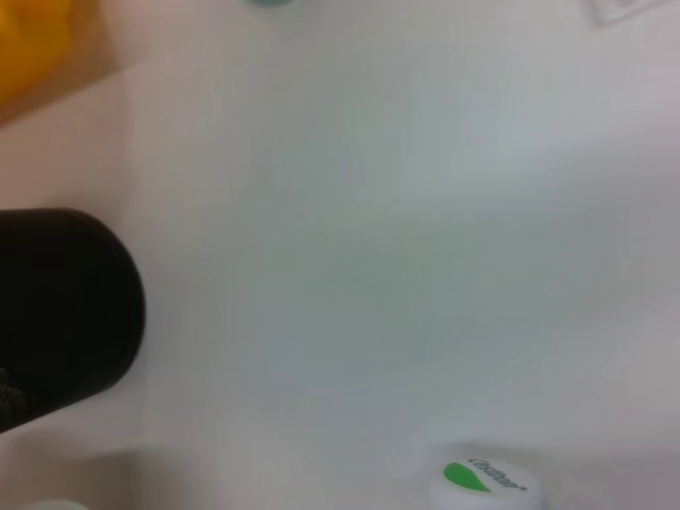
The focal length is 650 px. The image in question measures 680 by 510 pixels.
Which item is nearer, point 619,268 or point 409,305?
point 619,268

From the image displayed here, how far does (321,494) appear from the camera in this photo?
0.769 feet

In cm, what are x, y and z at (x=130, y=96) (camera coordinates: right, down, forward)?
(-7.7, -6.2, 25.0)

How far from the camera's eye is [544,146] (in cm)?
19.7

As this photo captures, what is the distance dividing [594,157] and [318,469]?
0.461 ft

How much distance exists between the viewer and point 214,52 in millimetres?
235

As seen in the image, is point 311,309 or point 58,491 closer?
point 311,309

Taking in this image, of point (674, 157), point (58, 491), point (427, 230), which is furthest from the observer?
point (58, 491)

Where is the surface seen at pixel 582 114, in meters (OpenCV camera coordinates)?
(0.074, -0.042, 0.192)

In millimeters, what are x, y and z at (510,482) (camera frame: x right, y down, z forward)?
(55, 70, 203)

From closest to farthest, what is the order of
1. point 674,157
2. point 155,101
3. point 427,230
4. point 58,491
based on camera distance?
point 674,157 < point 427,230 < point 155,101 < point 58,491

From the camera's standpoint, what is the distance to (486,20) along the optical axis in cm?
20.0

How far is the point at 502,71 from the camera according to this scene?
200 mm

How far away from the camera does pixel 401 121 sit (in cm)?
21.2

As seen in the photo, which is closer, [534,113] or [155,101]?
[534,113]

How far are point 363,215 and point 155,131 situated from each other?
8.9cm

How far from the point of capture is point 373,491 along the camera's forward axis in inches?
8.94

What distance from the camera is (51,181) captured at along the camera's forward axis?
267 mm

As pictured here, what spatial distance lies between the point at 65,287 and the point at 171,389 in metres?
0.061

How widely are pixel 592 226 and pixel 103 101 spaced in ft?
0.606

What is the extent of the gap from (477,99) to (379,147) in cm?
3.4

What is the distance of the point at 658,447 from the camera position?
0.193 metres

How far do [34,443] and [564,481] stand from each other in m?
0.217
